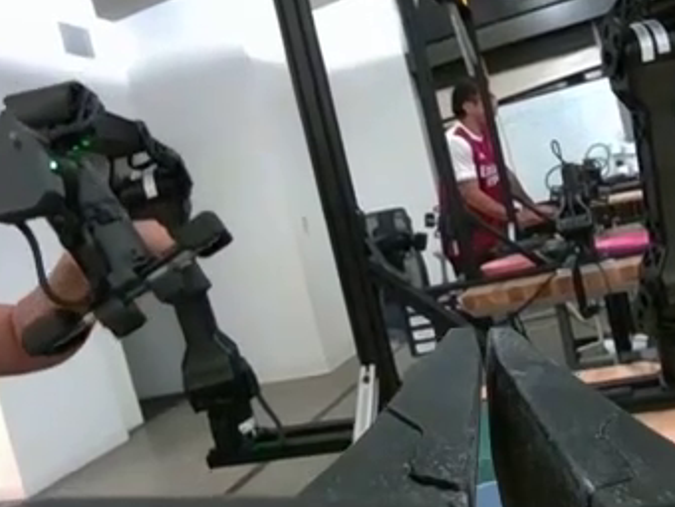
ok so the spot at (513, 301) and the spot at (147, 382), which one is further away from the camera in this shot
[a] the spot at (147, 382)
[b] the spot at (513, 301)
a

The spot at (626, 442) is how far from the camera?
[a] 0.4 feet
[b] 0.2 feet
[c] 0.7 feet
b

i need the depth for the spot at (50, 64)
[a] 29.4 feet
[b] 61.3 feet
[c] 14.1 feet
c

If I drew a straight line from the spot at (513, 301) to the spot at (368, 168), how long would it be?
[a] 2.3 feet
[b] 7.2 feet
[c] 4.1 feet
b

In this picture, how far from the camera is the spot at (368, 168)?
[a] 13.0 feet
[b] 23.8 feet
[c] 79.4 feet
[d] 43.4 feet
a

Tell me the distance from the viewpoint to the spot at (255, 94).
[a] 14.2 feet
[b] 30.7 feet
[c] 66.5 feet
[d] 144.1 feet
a

